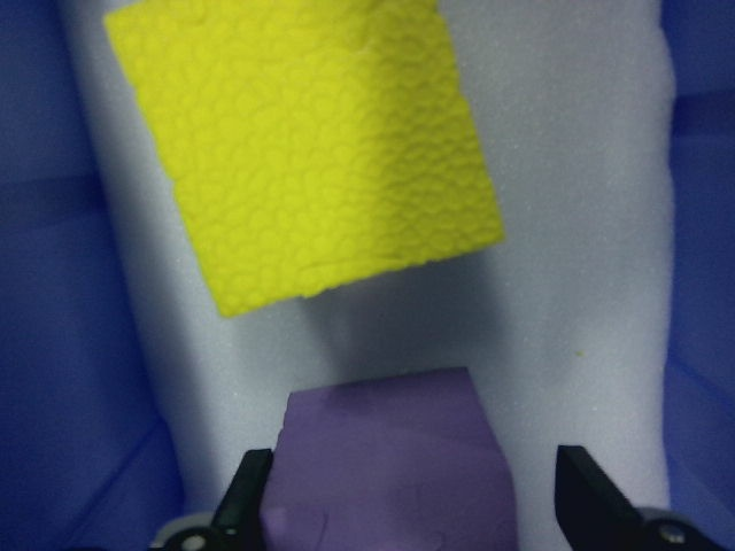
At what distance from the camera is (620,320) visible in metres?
0.169

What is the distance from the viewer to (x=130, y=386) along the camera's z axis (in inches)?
6.70

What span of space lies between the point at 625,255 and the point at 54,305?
6.52 inches

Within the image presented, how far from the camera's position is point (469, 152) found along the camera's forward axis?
0.483ft

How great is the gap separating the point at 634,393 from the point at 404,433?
8.2 cm

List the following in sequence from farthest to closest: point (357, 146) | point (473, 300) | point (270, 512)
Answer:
1. point (473, 300)
2. point (357, 146)
3. point (270, 512)

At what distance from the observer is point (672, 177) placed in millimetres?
159

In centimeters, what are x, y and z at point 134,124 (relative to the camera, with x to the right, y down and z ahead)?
(-7.1, -4.5, 15.9)

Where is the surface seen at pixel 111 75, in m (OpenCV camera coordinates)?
(-0.077, -0.059, 0.156)

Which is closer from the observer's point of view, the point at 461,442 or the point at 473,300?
the point at 461,442

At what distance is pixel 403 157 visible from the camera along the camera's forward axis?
14.6 cm

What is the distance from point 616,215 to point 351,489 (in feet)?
0.362

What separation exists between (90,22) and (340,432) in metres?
0.139

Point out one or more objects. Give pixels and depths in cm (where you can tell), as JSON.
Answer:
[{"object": "yellow block", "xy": [304, 149]}, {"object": "purple block", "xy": [391, 466], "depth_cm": 13.7}]

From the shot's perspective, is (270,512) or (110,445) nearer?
(270,512)

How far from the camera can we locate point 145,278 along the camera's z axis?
17.0cm

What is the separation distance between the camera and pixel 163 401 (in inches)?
7.11

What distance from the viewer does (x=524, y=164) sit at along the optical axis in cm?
15.8
